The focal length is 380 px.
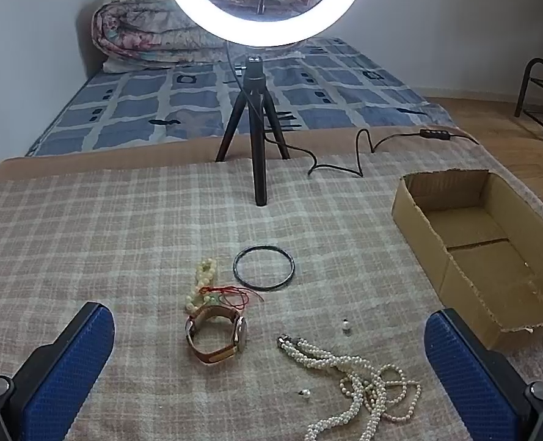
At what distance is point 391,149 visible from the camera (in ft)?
2.167

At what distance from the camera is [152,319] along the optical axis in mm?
364

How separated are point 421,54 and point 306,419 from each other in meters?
1.931

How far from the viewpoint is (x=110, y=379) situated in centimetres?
30.4

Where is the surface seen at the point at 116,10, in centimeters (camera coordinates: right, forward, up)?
(-47.6, 95.8, 64.1)

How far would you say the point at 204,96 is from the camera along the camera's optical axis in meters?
0.892

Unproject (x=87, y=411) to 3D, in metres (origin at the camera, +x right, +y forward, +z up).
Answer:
(-0.162, 0.276, -0.173)

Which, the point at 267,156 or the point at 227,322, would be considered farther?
the point at 267,156

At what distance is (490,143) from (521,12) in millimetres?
988

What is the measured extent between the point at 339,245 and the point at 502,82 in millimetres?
2114

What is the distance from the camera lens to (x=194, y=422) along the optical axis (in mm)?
281

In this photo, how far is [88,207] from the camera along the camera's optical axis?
505 millimetres

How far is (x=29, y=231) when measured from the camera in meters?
0.457

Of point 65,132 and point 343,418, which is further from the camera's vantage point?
point 65,132

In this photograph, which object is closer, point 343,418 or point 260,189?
point 343,418

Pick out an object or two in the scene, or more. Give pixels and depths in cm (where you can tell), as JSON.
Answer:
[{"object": "plaid blanket", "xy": [118, 256], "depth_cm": 43.4}, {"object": "black ring", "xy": [264, 267]}, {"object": "black tripod", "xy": [260, 146], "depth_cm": 52.1}, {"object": "brown-strap watch", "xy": [215, 336], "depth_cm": 35.5}, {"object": "empty cardboard box", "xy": [490, 256], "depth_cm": 42.9}, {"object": "pearl necklace", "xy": [356, 396]}]

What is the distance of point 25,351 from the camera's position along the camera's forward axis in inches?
12.29

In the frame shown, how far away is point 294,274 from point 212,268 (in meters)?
0.093
